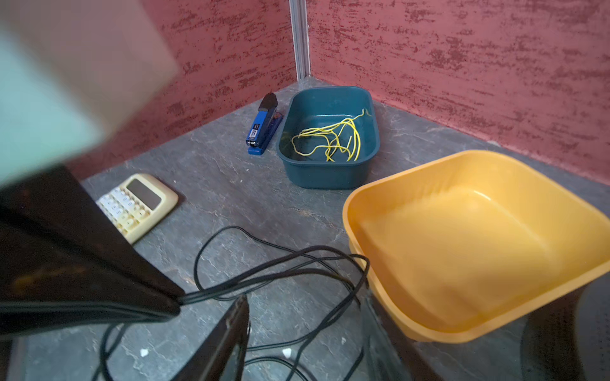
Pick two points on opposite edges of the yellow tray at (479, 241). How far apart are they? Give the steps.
Physical size ≈ 18.0 cm
Edges: (443, 158), (520, 316)
Size in the image = √((520 - 443)² + (316 - 158)²) = 176 px
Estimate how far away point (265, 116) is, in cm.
46.4
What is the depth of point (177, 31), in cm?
48.8
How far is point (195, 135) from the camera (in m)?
0.533
